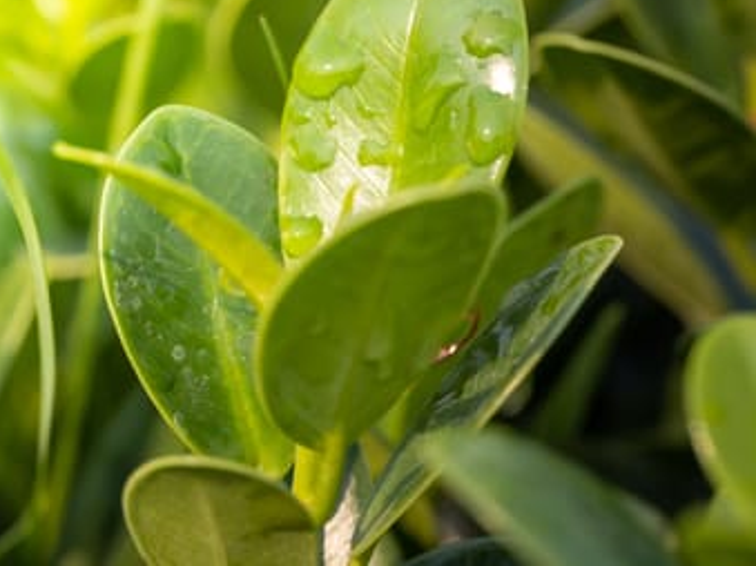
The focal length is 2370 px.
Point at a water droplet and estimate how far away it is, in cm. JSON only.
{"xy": [489, 125], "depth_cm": 19.7}
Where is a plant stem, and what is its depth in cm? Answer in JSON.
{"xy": [320, 477], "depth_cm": 20.3}
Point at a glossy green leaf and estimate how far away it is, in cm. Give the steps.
Pixel: (190, 286)
Opposite edges: (172, 108), (217, 455)
Apparent size = √((217 − 172)² + (455 − 108)²) = 350 px
Actual size ≈ 3.1 cm
Depth = focal length × actual size / apparent size = 2370 × 3.1 / 350 = 21.0 cm
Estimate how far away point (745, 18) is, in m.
0.257
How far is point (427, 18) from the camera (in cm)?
19.9
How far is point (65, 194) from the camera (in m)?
0.307
